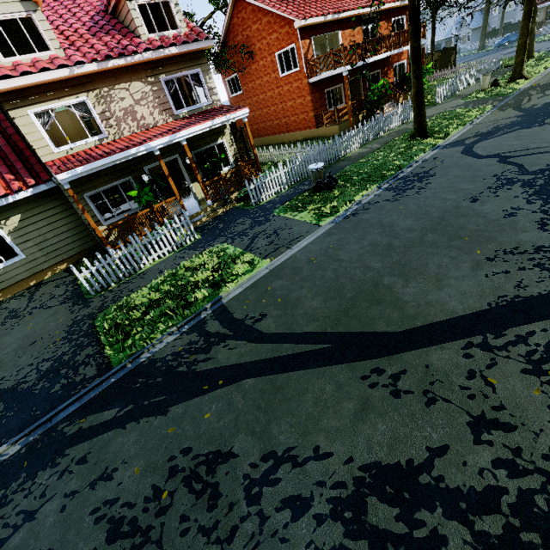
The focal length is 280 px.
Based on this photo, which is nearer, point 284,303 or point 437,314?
point 437,314

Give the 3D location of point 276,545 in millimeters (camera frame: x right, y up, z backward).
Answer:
(14, -2852, -2902)

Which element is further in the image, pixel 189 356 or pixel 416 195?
pixel 416 195

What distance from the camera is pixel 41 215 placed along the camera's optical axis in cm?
1105

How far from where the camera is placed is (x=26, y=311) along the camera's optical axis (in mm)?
9336

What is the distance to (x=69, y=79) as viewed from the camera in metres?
9.87

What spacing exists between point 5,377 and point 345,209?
10526 millimetres

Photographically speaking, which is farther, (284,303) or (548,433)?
(284,303)

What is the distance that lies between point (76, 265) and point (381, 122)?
57.2 feet

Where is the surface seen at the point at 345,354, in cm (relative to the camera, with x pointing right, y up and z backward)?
(117, -133, -461)

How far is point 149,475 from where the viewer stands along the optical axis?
3869 millimetres

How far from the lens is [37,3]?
9.05 m

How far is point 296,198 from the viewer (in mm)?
11414

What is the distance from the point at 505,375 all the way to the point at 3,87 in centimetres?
1452

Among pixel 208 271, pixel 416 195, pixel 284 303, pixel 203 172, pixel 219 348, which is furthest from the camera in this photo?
pixel 203 172

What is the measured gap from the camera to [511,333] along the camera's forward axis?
4094 millimetres

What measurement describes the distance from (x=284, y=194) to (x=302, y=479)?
10.8 m

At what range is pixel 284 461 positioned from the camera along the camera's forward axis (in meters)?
3.54

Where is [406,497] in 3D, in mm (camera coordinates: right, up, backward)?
(1396, -2367, -2930)

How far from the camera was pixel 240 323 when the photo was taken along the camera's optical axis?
238 inches

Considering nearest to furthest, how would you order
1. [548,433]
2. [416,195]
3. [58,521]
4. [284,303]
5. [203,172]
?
[548,433]
[58,521]
[284,303]
[416,195]
[203,172]

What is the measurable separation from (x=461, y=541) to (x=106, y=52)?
15106 millimetres

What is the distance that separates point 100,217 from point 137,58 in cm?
632
